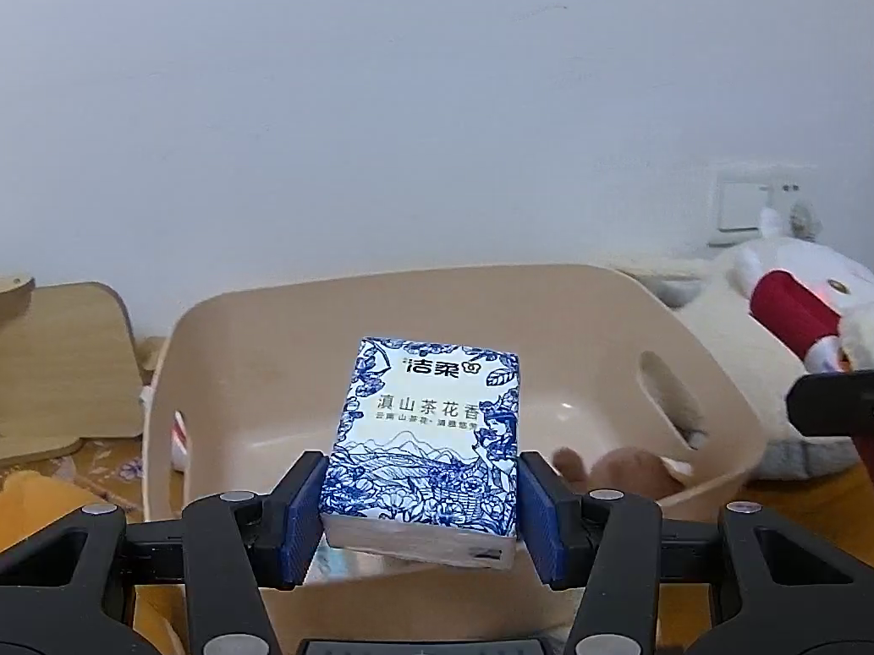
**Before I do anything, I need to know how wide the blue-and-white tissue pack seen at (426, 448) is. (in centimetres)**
Just about 4.1 centimeters.

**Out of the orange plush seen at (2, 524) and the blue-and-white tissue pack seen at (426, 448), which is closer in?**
The closer one is the blue-and-white tissue pack.

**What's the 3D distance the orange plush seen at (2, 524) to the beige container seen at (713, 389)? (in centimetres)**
Just about 38.1 centimeters.

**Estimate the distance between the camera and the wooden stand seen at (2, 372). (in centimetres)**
Maybe 44.8 centimeters.

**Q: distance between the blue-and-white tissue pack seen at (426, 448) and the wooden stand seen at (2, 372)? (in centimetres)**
Around 46.7 centimeters, point to point.

